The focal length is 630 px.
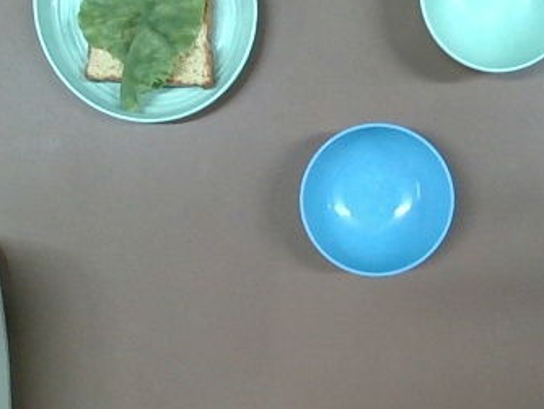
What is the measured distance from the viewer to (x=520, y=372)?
0.61 metres

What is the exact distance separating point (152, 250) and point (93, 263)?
6.0 centimetres

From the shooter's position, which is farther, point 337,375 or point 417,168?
point 337,375

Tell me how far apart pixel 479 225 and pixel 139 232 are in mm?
331

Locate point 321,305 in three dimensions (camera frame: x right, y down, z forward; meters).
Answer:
(0.050, 0.100, 0.621)

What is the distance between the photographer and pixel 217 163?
614 millimetres

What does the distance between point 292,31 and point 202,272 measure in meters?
0.25

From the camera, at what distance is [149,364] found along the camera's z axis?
2.112ft

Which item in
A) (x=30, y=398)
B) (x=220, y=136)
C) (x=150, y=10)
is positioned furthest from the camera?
(x=30, y=398)

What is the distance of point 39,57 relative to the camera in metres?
0.62

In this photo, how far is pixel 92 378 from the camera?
2.136ft

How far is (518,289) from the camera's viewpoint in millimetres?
600

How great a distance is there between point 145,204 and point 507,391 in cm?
40.6

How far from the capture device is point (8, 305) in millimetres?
648

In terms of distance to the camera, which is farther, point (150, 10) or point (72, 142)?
point (72, 142)

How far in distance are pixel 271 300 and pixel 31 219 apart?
0.809 ft

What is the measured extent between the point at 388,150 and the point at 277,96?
116 millimetres

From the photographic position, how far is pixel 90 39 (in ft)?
1.90

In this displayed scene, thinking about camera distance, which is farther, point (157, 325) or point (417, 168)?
point (157, 325)

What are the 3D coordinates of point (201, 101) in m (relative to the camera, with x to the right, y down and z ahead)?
(-0.063, -0.093, 0.589)

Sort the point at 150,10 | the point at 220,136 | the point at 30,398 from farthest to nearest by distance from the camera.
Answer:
the point at 30,398
the point at 220,136
the point at 150,10

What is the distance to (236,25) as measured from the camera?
1.924ft

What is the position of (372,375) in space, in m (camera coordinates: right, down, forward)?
(0.101, 0.173, 0.624)
